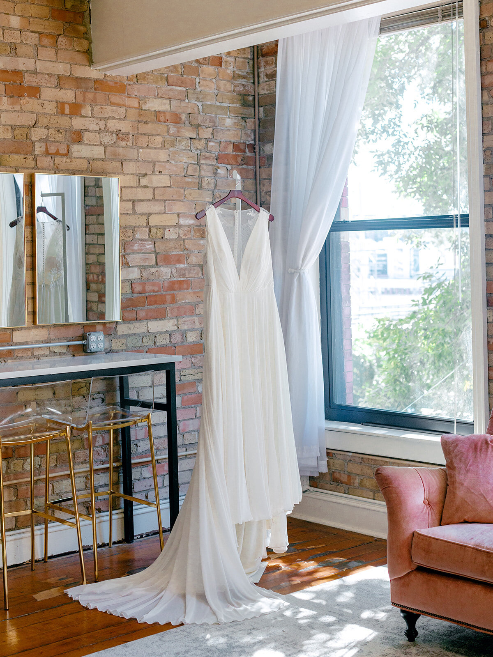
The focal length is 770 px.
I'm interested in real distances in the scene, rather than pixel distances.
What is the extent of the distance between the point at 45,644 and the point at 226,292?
1588mm

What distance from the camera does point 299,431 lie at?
440cm

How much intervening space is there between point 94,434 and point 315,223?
1697 mm

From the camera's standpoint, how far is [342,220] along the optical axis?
4.46 m

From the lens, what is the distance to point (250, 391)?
11.2 feet

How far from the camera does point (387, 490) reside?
2.91 metres

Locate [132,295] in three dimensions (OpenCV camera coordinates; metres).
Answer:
(-0.63, -0.18, 4.25)

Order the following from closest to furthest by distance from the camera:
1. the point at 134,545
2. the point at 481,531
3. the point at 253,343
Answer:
the point at 481,531, the point at 253,343, the point at 134,545

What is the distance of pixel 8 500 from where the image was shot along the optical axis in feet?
12.6

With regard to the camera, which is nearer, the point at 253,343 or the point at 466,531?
the point at 466,531

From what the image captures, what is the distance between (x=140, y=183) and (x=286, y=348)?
1255 millimetres

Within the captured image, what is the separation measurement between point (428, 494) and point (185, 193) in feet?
7.69

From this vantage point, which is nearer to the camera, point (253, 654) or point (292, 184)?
point (253, 654)

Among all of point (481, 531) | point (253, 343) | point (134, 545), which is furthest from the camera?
point (134, 545)

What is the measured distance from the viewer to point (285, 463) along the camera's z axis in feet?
11.5

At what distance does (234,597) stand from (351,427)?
1.44m

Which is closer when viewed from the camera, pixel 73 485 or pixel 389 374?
pixel 73 485

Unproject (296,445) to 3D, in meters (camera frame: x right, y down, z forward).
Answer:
(0.29, 0.68, 4.41)

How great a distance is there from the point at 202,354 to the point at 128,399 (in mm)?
632

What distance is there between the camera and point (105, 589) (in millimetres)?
3365

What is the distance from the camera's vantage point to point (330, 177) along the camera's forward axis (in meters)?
4.26

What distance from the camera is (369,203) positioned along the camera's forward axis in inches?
170

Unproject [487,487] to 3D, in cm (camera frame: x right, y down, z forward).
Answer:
(93, 61, 296)
